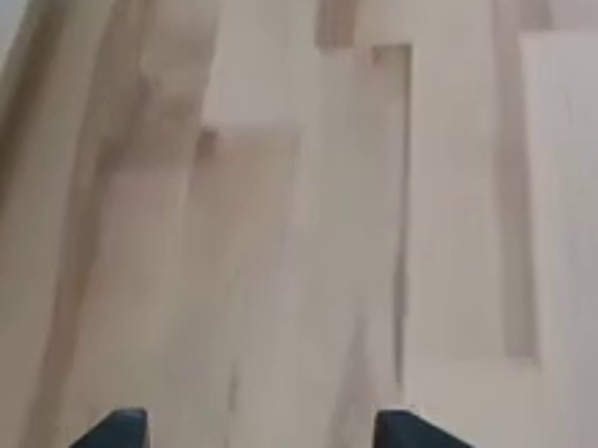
Report the point-to-point distance between the spot at (230, 367) and the spot at (118, 386). Answer in centimeters. Number only.
Answer: 4.1
Who is nearer to the camera, the spot at (435, 45) or the spot at (230, 367)?
Answer: spot at (230, 367)
Work out how far the spot at (279, 274) is from the camera's viewpoint. Answer in centimeters. Number only.
Answer: 33.2
the depth at the spot at (255, 413)? Answer in centimeters. Number only.
Answer: 29.8
